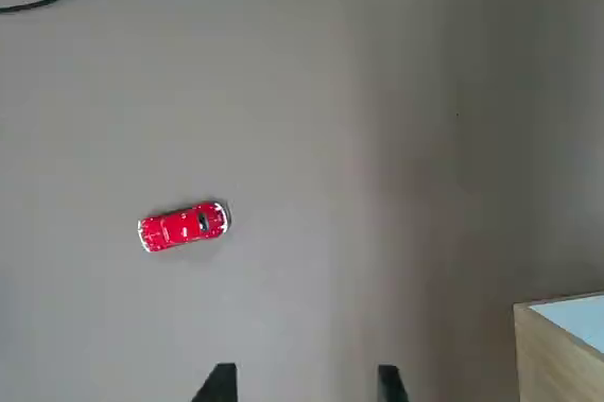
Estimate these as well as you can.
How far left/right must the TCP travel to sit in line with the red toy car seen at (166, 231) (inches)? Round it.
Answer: 8 inches left
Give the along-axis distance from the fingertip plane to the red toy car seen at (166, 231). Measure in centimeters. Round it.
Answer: 37 centimeters
